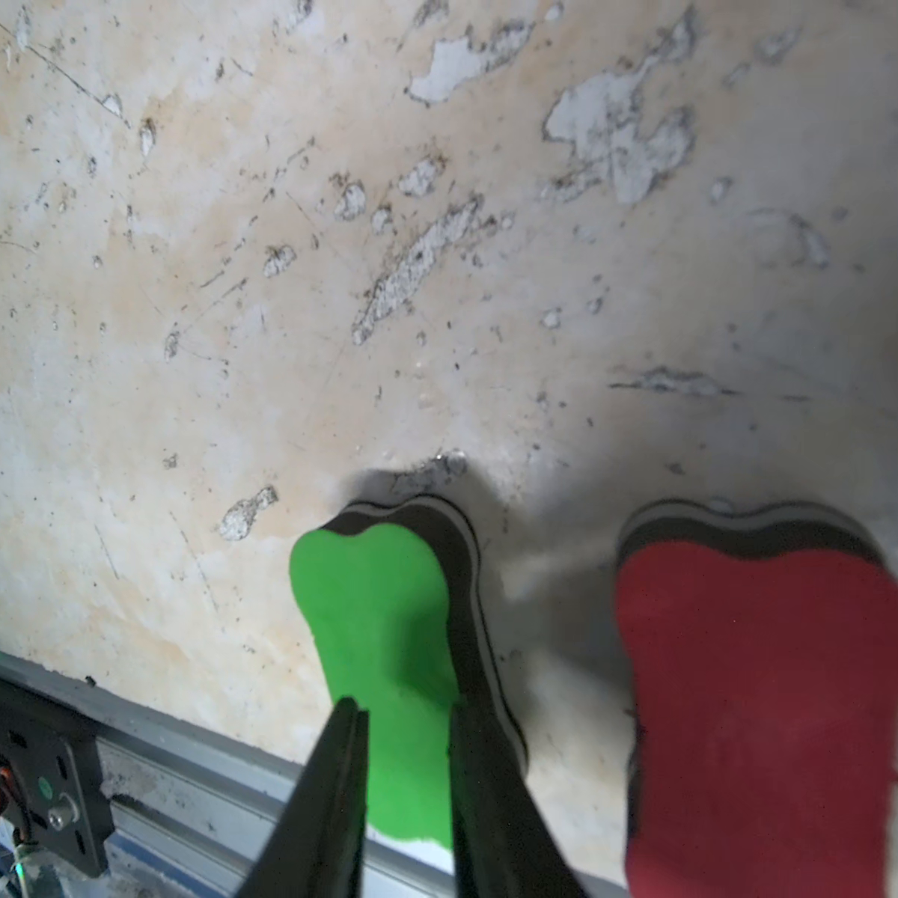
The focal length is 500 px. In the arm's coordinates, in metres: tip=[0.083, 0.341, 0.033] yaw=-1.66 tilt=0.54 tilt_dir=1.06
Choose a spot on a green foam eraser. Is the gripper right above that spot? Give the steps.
Green foam eraser: at (374, 622)
Spot straight below the gripper: (407, 706)
Error right in the image ≈ -0.008 m
Error up in the image ≈ 0.014 m
Image right, in the arm's axes = (cos(yaw), sin(yaw)) = (cos(-1.66), sin(-1.66)) = (-0.089, -0.996)
Image up, in the arm's axes = (-sin(yaw), cos(yaw)) = (0.996, -0.089)
Move = error right · image right + error up · image up = -0.008 · (-0.089, -0.996) + 0.014 · (0.996, -0.089) = (0.015, 0.007) m
Target = tip + move = (0.083, 0.341) + (0.015, 0.007) = (0.098, 0.348) m
Length of the move = √(0.015² + 0.007²) = 0.017 m
Lined up (within 0.02 m)? 0.017 < 0.02, so yes
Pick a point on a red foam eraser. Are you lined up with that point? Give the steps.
Red foam eraser: at (763, 684)
Spot straight below the gripper: (407, 706)
Error right in the image ≈ 0.055 m
Error up in the image ≈ 0.023 m
Image right, in the arm's axes = (cos(yaw), sin(yaw)) = (cos(-1.66), sin(-1.66)) = (-0.089, -0.996)
Image up, in the arm's axes = (-sin(yaw), cos(yaw)) = (0.996, -0.089)
Move = error right · image right + error up · image up = 0.055 · (-0.089, -0.996) + 0.023 · (0.996, -0.089) = (0.018, -0.057) m
Target = tip + move = (0.083, 0.341) + (0.018, -0.057) = (0.101, 0.284) m
Length of the move = √(0.018² + (-0.057)²) = 0.060 m
Lined up (within 0.02 m)? 0.060 ≥ 0.02, so no
